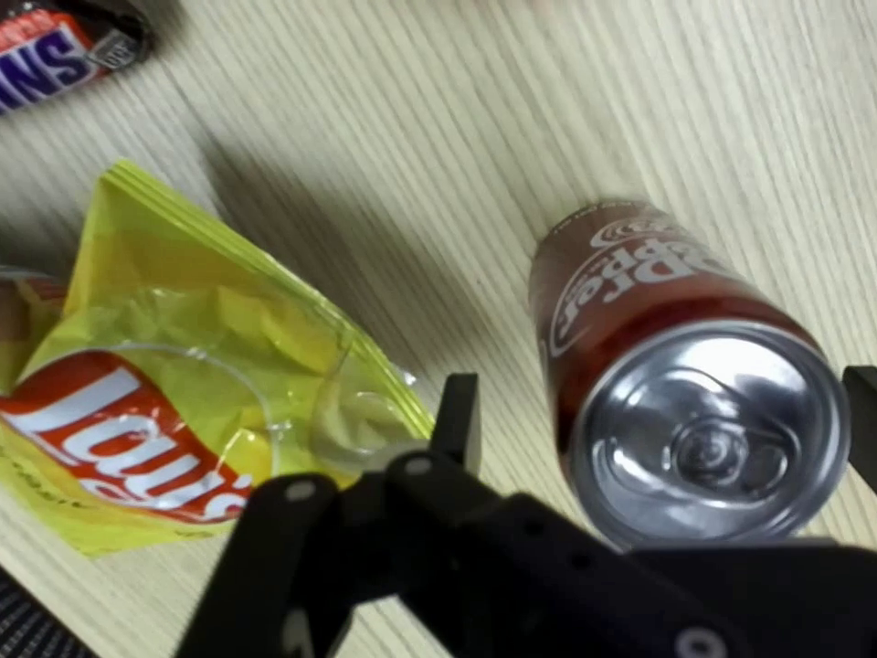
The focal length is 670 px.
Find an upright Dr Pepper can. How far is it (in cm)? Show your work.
Position in the image: (689, 366)
Edges: (550, 396), (819, 346)
Size in the image = √((819 − 550)² + (396 − 346)²) = 274 px
Actual size ≈ 5.2 cm
Distance from the camera = focal length × actual size / size in the image = 670 × 5.2 / 274 = 12.7 cm
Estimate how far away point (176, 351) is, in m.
0.151
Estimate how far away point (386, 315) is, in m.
0.221
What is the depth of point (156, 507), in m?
0.159
